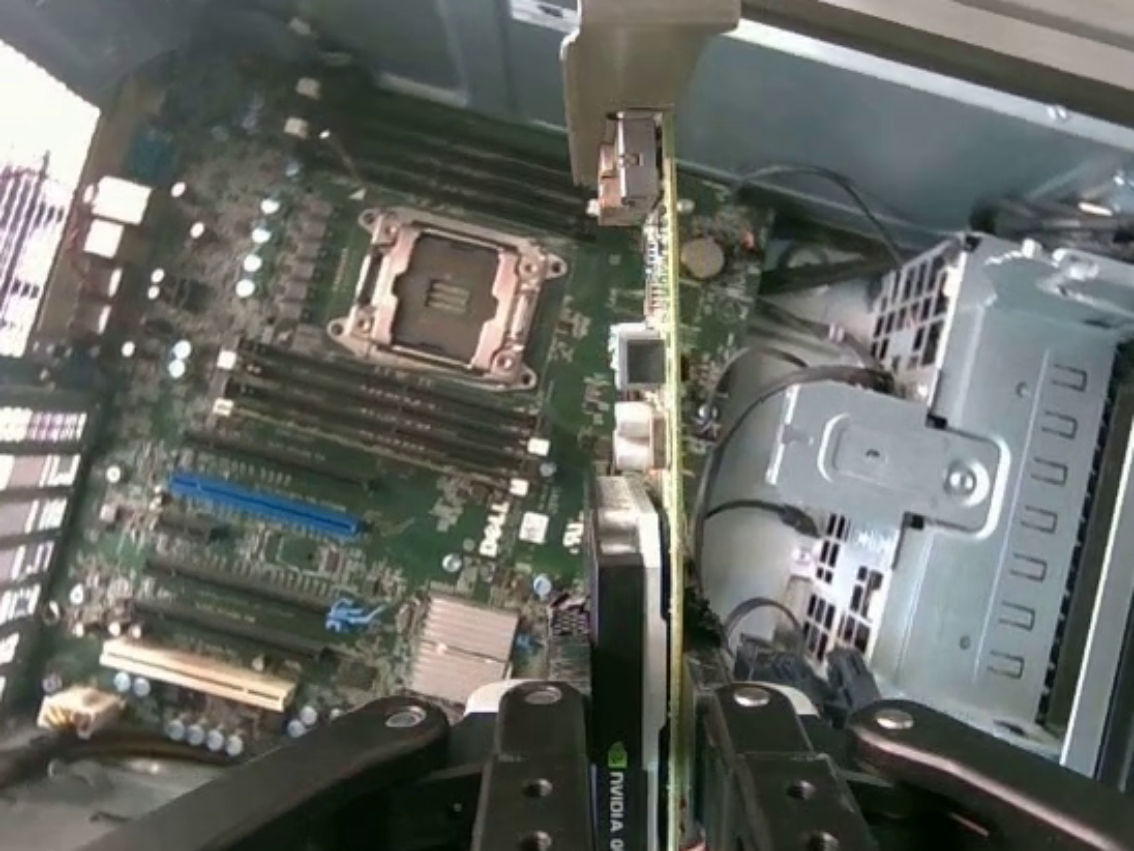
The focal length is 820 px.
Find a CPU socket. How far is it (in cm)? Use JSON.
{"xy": [445, 297], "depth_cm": 38.9}
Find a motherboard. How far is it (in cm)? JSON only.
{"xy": [359, 433], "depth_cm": 38.4}
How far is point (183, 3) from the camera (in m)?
0.34
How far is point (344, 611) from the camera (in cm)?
36.9
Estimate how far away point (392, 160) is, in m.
0.39
